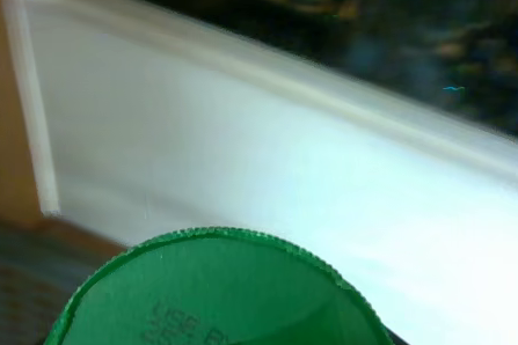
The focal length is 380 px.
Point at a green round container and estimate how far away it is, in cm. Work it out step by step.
Position in the image: (221, 332)
Edge pixels: (58, 320), (379, 320)
Size in the image = 379 - 58 = 321 px
Physical size ≈ 5.9 cm
Distance from the camera = focal length · physical size / size in the image = 380 · 5.9 / 321 = 7.0 cm
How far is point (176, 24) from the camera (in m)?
0.410
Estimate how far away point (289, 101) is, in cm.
42.8
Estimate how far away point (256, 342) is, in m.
0.065
